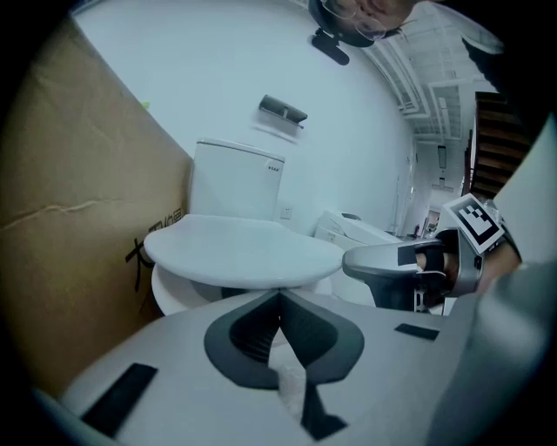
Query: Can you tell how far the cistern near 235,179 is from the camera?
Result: 46.8 cm
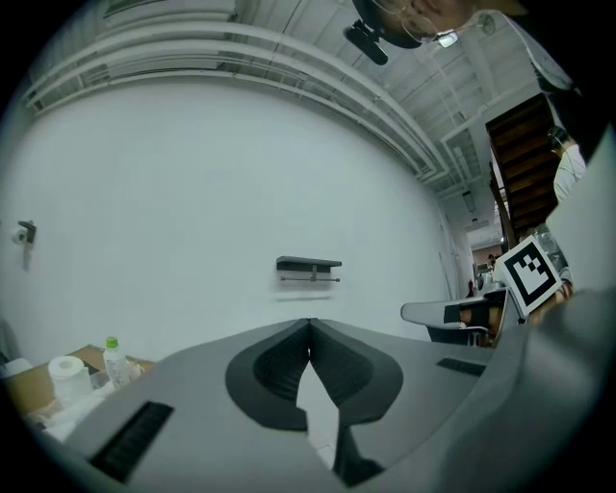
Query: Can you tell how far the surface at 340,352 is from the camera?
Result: 6.8 cm
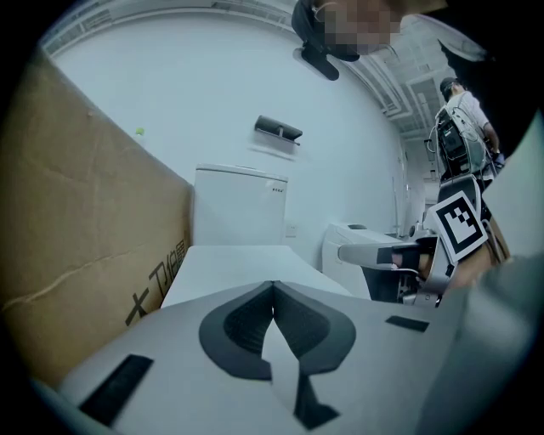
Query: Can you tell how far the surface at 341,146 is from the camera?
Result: 97.4 cm
